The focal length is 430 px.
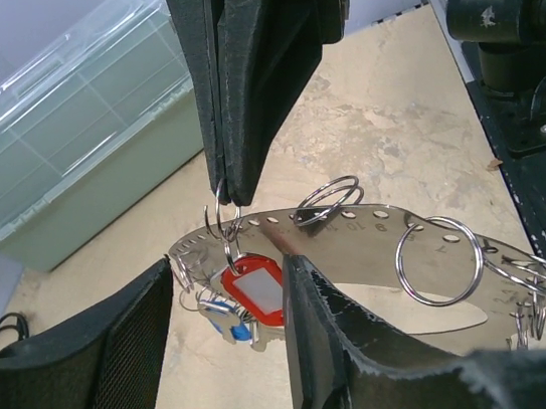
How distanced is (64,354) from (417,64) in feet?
1.930

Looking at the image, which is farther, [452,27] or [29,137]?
[29,137]

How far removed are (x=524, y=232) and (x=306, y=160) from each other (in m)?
0.261

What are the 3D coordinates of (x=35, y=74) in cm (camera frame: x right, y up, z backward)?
(-33.5, 18.3, -58.9)

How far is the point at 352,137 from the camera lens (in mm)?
545

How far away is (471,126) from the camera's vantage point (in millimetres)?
474

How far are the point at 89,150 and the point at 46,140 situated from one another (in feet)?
0.178

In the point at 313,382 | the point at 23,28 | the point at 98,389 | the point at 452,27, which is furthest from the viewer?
the point at 23,28

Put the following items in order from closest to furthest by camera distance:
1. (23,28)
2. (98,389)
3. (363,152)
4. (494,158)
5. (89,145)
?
1. (98,389)
2. (494,158)
3. (363,152)
4. (89,145)
5. (23,28)

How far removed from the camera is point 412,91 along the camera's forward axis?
546 millimetres

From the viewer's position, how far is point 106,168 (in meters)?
0.586

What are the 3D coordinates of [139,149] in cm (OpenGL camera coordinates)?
(-18.8, 7.8, -59.7)

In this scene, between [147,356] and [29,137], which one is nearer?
[147,356]

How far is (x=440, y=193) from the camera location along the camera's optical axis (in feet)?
1.446

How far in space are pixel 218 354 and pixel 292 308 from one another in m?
0.335

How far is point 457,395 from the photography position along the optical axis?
38 mm

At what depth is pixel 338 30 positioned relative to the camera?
0.581ft

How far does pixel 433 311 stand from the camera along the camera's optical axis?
14.74 inches

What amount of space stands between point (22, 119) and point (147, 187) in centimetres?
19.4

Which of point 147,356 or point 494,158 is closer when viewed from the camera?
point 147,356

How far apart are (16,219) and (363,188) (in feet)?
1.496

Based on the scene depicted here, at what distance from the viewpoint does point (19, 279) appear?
2.287 feet

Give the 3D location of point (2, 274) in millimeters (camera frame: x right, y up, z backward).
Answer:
(-450, -117, -698)
